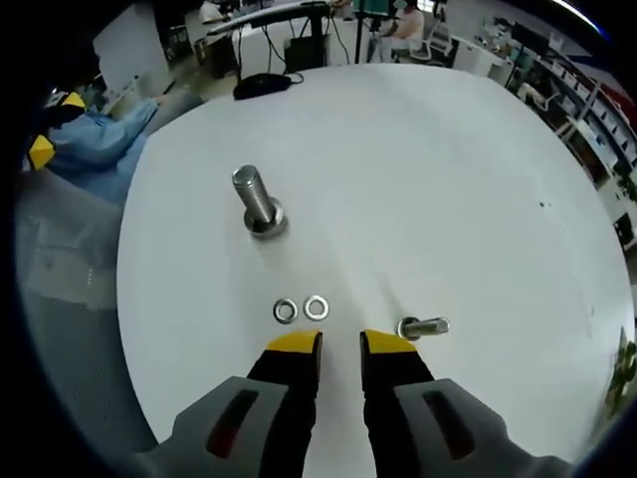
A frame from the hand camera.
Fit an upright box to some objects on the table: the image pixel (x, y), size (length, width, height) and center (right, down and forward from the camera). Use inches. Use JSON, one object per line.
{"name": "silver metal bolt", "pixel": [264, 216], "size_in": [1.3, 1.1, 2.6], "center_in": [-1.7, -0.8, 6.1]}

